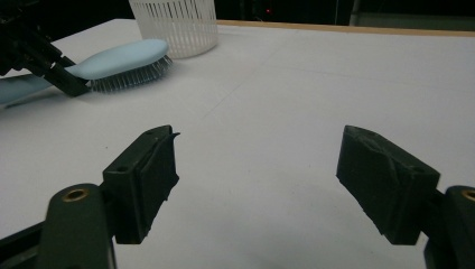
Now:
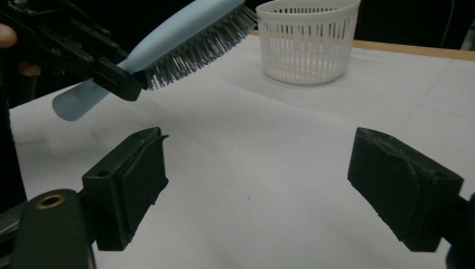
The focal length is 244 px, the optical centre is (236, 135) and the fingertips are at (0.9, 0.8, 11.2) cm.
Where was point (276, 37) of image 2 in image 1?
[149, 20]
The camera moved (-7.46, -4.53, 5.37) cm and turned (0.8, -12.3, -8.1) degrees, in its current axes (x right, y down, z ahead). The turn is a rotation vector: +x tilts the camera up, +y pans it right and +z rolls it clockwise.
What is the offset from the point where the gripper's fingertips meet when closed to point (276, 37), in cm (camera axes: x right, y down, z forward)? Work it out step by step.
Same point in image 1: (149, 20)
Lens distortion: small
Corrected for the turn = (149, 20) rotated by (-0.8, 12.3, 8.1) degrees = (220, 22)
Parallax in x = 220 − 276 = -56 px
Pixels from centre = 220 − 236 = -16 px
Depth = (focal length × move right − pixels from centre × move ahead) ÷ parallax = (244 × (-7.46) − (-16) × 5.37) ÷ (-56) = (-1820.24 − (-85.92)) ÷ (-56) = -1734.32 ÷ (-56) = 31.0 cm
Right of the camera = (x − centre x) × depth ÷ focal length = (276 − 236) × 31.0 ÷ 244 = 5.1 cm
Down from the camera = (y − centre y) × depth ÷ focal length = (37 − 135) × 31.0 ÷ 244 = -12.5 cm
From the fingertips = (right, down, depth) − fingertips = (5.1, -12.5, 31.0) − (0.9, 0.8, 11.2) = (4.2, -13.3, 19.8) cm
If I closed now, would that point be between the fingertips? no
